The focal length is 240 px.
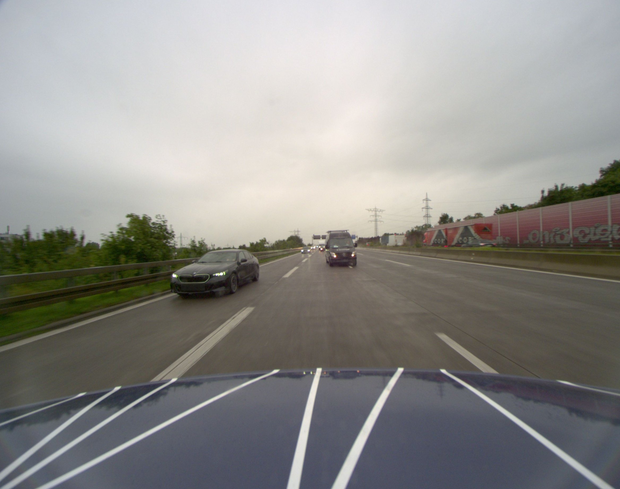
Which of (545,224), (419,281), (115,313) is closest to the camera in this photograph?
(115,313)

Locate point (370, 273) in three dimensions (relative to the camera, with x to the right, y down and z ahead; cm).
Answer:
(333, 160, 1300)

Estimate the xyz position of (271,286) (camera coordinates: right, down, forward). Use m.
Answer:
(-1.60, 1.78, 10.38)

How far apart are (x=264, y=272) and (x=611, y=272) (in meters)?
16.2

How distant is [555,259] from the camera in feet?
34.9

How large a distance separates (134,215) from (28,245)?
20.3 ft

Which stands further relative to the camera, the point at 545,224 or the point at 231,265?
the point at 545,224

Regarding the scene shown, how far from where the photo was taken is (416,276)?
11306 millimetres

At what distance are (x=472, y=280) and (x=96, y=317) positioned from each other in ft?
40.7

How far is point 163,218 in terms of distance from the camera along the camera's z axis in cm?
1697

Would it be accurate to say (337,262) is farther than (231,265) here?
Yes

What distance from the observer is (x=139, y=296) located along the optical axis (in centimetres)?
821

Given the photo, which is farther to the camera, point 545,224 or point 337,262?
point 545,224

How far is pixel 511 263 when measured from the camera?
516 inches

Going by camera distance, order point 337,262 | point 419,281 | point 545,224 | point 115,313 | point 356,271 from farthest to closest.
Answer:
point 545,224
point 337,262
point 356,271
point 419,281
point 115,313

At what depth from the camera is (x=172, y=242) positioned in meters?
17.2

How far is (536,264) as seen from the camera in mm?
11568

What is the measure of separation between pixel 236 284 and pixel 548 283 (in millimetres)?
11131

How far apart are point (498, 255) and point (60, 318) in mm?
19305

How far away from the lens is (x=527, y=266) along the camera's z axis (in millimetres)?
11999

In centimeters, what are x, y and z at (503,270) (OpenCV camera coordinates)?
(1006, 134, 1204)

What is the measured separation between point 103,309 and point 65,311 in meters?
0.71

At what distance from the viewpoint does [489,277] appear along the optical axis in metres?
10.2
